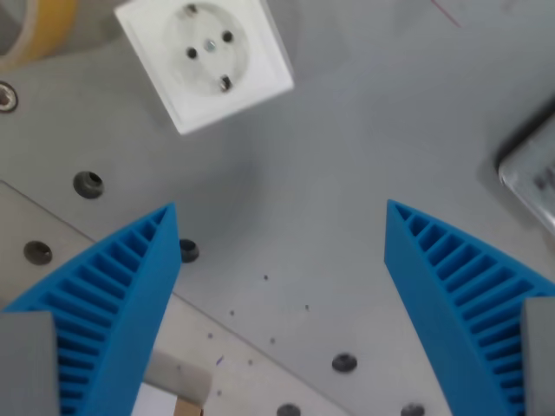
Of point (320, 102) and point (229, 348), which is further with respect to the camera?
point (229, 348)

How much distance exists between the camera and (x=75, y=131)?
301 mm

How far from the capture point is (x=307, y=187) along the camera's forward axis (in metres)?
0.317

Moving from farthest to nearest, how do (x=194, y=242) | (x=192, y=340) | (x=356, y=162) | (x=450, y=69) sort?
(x=192, y=340), (x=194, y=242), (x=356, y=162), (x=450, y=69)

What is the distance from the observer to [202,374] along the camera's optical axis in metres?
0.377

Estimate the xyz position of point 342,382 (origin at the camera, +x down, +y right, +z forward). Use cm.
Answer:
(11.7, 4.6, 38.1)

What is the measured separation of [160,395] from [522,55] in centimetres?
31.4

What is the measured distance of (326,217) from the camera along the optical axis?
1.066 feet

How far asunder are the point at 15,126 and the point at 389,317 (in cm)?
26.0

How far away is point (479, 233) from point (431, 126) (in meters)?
0.078

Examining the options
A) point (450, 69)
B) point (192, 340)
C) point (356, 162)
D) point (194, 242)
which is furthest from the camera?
point (192, 340)

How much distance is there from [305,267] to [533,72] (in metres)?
0.172

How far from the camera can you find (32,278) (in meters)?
0.341

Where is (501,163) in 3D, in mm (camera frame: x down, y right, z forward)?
(-32, 127, 304)

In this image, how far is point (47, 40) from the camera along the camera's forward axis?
25.4 cm

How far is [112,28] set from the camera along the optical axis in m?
0.277

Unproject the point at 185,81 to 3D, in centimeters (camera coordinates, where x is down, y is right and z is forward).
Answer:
(-6.4, -4.4, 24.5)

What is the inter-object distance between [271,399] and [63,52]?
26.8cm

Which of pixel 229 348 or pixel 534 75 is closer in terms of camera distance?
pixel 534 75

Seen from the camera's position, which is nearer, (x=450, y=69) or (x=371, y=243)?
(x=450, y=69)

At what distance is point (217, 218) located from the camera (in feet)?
1.065

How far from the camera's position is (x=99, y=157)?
307mm

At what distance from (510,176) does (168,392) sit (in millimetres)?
271
